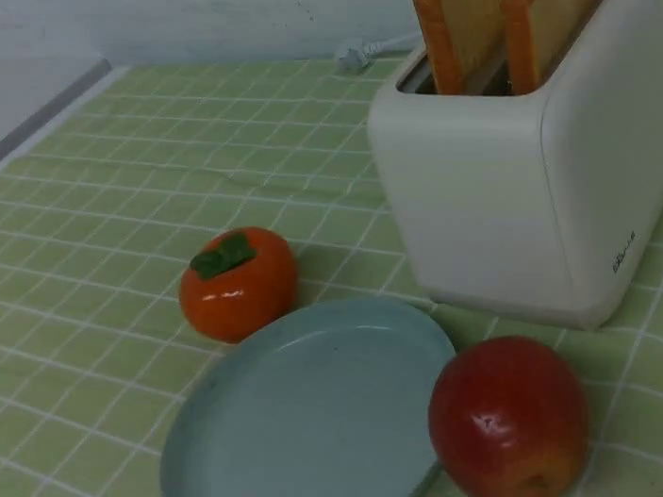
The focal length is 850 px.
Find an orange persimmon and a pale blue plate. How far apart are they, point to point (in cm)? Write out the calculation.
Orange persimmon: at (240, 276), depth ~ 57.7 cm
Pale blue plate: at (298, 424), depth ~ 54.6 cm
Offset across the image ~ 10.1 cm
Depth offset = 57.7 - 54.6 = 3.1 cm
Distance = sqrt(offset across the image**2 + depth offset**2) = sqrt(10.1**2 + 3.1**2) = 10.6 cm
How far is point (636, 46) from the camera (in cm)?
50.3
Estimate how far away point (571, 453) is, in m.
0.416
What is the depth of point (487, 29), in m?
0.484
